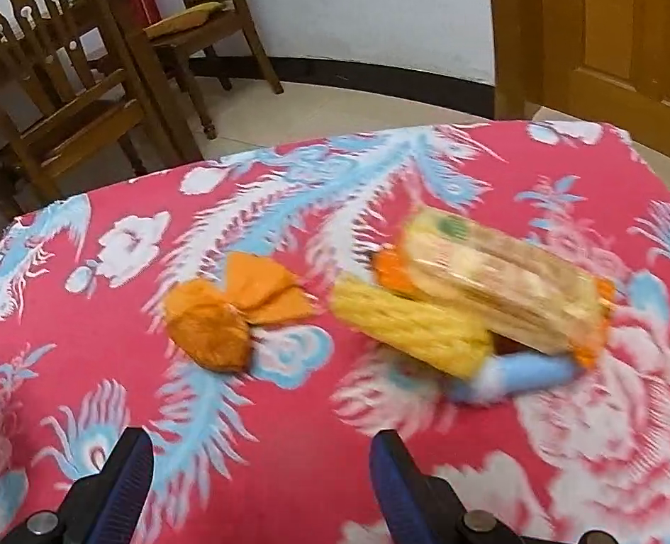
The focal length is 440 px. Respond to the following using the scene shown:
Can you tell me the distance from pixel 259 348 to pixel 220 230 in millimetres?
100

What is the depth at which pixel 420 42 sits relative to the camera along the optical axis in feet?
4.346

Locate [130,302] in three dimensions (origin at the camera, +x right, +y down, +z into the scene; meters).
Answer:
(-0.122, 0.017, 0.242)

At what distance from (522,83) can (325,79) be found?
81.3cm

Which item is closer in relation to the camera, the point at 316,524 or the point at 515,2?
the point at 316,524

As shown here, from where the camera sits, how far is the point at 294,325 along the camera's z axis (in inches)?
8.29

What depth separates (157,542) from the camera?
0.142m

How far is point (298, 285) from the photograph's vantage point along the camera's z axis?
0.223 m

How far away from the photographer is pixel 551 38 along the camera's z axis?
117.2 centimetres

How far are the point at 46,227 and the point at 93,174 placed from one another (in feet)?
5.099

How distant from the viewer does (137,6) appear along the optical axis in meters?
1.724

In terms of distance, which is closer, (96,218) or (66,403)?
(66,403)

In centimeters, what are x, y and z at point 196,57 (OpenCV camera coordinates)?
(-64.0, -110.0, 192.1)

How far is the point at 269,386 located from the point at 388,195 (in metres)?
0.142

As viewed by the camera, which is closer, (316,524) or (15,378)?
(316,524)

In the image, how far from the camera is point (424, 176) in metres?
0.277

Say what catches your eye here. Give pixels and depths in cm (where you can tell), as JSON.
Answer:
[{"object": "pale blue wrapper", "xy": [515, 377], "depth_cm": 15.7}, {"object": "clear biscuit pack", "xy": [501, 281]}, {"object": "yellow packet", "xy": [409, 316], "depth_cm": 13.7}, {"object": "crumpled orange wrapper", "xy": [232, 309], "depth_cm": 20.3}]

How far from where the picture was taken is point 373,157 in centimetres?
30.1
